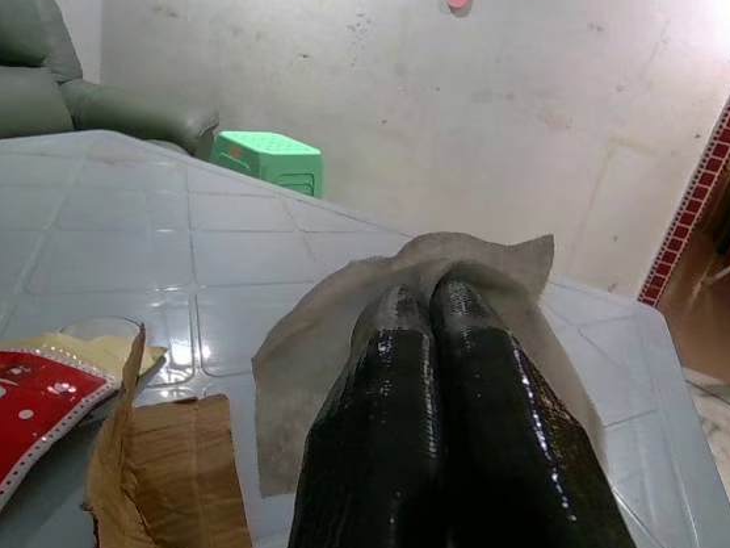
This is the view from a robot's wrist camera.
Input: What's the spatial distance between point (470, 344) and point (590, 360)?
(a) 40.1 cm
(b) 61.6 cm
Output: a
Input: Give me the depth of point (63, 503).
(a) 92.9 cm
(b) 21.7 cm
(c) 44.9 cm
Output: b
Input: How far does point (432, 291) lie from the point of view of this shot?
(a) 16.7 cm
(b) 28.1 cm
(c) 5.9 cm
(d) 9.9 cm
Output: d
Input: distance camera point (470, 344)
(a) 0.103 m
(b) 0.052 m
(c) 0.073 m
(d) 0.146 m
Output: c
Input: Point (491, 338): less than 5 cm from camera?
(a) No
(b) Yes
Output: a
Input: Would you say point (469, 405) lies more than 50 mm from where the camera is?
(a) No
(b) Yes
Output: b
